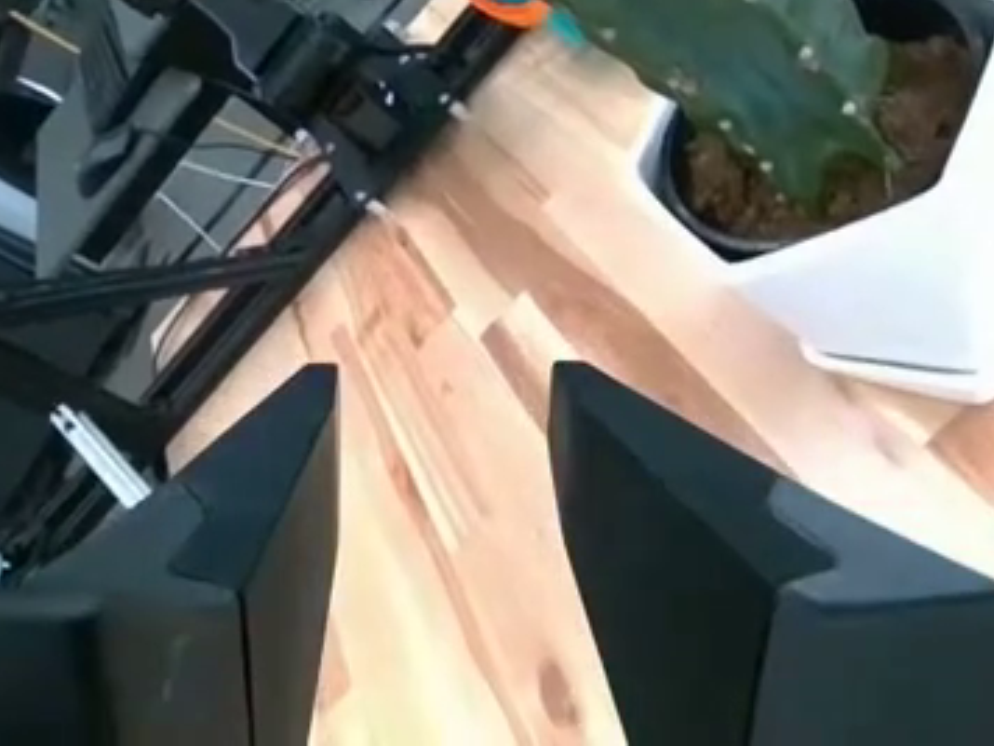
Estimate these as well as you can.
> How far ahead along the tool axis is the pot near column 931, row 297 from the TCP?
0.18 metres
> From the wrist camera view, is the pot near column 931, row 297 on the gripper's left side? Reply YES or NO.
NO
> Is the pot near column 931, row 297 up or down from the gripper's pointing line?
down
